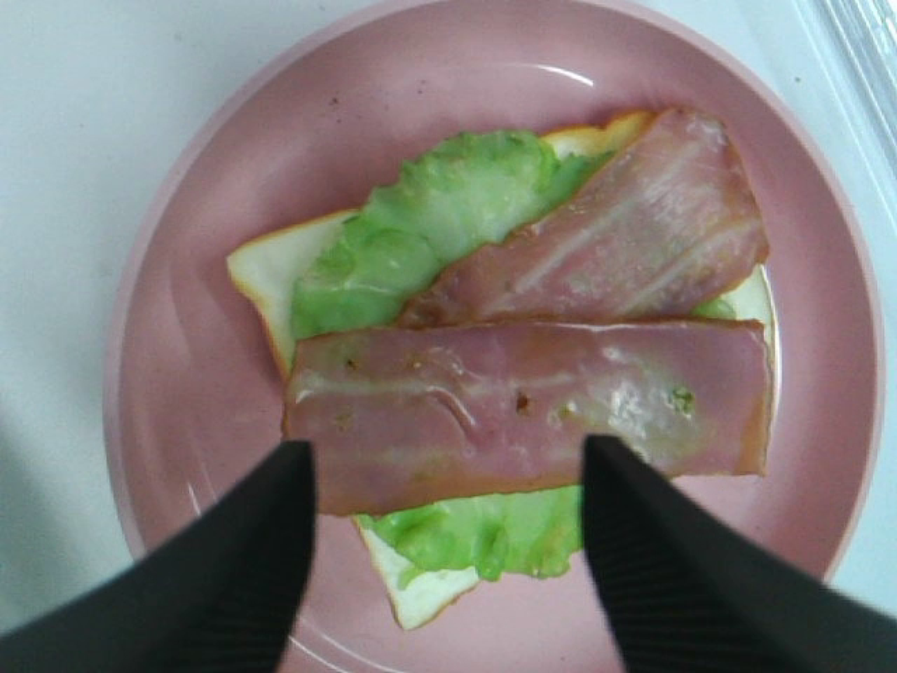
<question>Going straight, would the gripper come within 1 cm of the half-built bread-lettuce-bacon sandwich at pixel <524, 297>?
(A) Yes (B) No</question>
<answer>B</answer>
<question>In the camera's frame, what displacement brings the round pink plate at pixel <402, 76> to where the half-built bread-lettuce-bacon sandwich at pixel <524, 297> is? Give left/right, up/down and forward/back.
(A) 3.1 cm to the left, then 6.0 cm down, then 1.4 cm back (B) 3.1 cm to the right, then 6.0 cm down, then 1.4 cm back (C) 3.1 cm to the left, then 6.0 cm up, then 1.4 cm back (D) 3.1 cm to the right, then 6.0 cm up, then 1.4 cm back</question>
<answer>B</answer>
